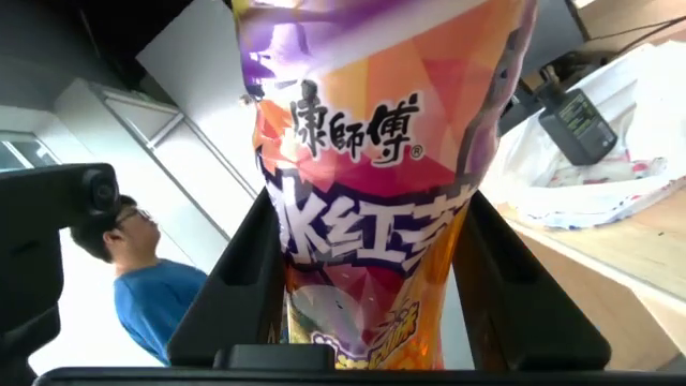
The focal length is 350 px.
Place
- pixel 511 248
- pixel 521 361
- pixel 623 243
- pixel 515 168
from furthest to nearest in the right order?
pixel 515 168 > pixel 623 243 > pixel 511 248 > pixel 521 361

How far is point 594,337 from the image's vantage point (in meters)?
0.068

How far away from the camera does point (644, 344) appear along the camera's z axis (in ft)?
3.737

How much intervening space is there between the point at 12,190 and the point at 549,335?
0.611ft

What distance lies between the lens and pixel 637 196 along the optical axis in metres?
0.370

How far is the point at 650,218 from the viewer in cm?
37.3

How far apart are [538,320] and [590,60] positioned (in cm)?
97.6

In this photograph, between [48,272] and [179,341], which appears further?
[48,272]

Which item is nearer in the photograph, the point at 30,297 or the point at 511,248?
the point at 511,248

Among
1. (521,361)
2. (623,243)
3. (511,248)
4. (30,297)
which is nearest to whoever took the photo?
(521,361)

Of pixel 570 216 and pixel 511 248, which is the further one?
pixel 570 216

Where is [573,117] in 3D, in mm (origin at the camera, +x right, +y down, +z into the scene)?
(331, -109, 497)

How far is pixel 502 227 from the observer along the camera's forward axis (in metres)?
0.096

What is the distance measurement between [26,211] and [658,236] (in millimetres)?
499

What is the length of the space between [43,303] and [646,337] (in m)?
1.550

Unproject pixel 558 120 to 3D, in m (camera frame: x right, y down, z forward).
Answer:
(0.308, -0.104, 0.494)

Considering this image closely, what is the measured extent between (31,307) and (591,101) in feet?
2.215

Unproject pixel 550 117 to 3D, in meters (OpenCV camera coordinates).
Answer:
(0.300, -0.110, 0.501)

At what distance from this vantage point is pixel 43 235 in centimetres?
14.9

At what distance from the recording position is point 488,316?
0.084m

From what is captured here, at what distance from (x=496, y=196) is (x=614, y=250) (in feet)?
0.951

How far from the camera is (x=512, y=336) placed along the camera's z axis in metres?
0.070

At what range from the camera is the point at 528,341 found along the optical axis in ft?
0.220
